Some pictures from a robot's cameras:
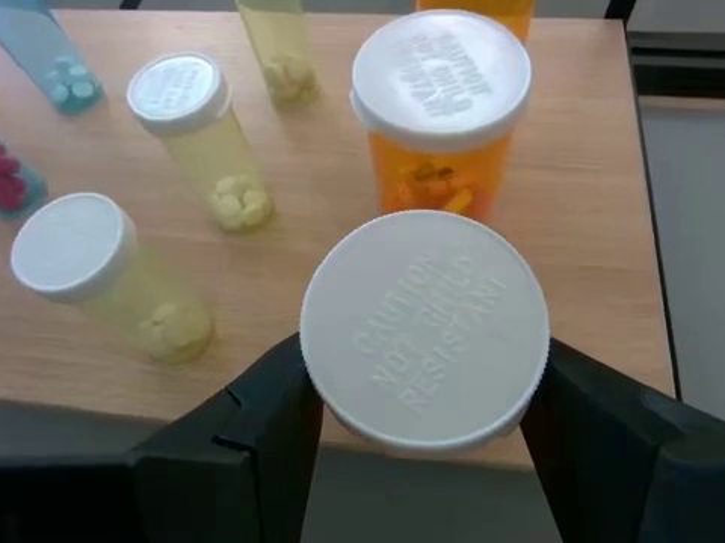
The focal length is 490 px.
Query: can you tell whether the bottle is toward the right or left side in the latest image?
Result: Left.
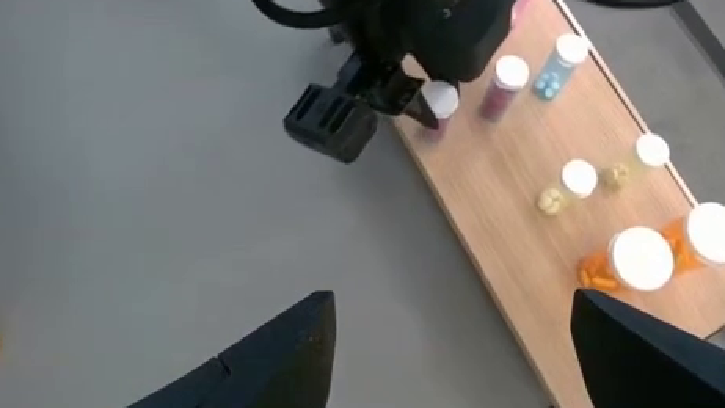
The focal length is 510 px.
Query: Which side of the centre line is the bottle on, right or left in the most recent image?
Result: Right.
